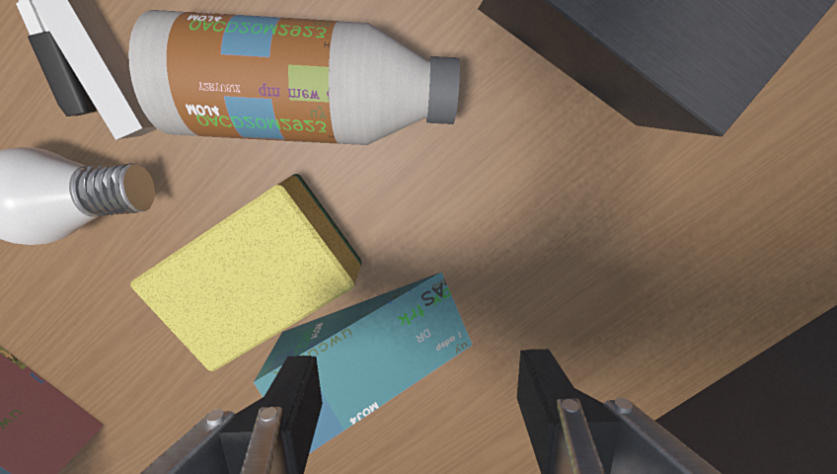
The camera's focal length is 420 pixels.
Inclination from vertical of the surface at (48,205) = 65 degrees
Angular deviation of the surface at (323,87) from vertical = 87 degrees
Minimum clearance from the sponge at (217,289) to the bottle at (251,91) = 0.021m
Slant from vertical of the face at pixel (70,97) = 88 degrees
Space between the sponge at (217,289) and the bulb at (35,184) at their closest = 0.025m
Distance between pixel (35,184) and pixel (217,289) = 0.095m
